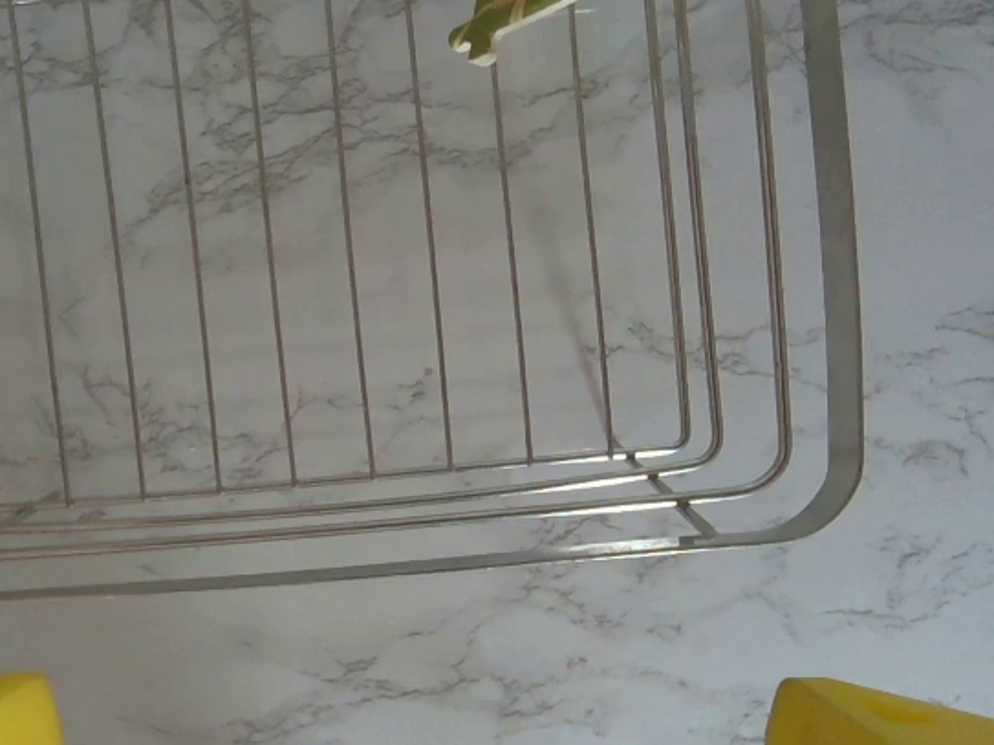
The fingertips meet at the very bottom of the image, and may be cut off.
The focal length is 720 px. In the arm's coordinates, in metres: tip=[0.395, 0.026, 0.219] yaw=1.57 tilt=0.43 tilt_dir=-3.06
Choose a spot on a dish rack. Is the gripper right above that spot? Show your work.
Dish rack: at (178, 319)
Where the gripper would land: (434, 522)
Error right in the image ≈ -0.106 m
Error up in the image ≈ 0.085 m
Image right, in the arm's axes = (cos(yaw), sin(yaw)) = (cos(1.57), sin(1.57)) = (0.001, 1.000)
Image up, in the arm's axes = (-sin(yaw), cos(yaw)) = (-1.000, 0.001)
Move = error right · image right + error up · image up = -0.106 · (0.001, 1.000) + 0.085 · (-1.000, 0.001) = (-0.085, -0.106) m
Goal = tip + move = (0.395, 0.026) + (-0.085, -0.106) = (0.310, -0.080) m
Length of the move = √((-0.085)² + (-0.106)²) = 0.136 m
Lined up (within 0.02 m)? 0.136 ≥ 0.02, so no
